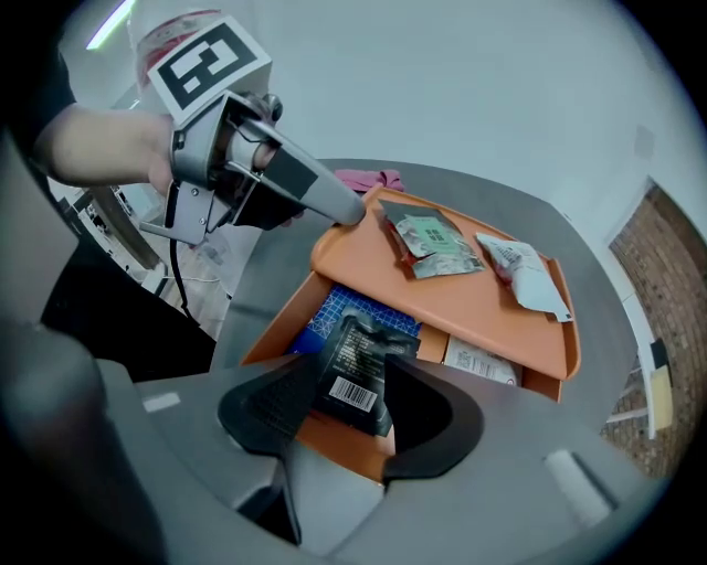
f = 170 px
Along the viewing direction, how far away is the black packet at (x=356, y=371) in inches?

4.8 inches.

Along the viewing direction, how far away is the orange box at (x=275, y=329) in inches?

4.3 inches.

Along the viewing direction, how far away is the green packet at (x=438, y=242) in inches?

4.9 inches.

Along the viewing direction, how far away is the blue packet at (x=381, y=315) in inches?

6.0 inches.

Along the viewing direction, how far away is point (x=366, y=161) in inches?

18.1 inches.

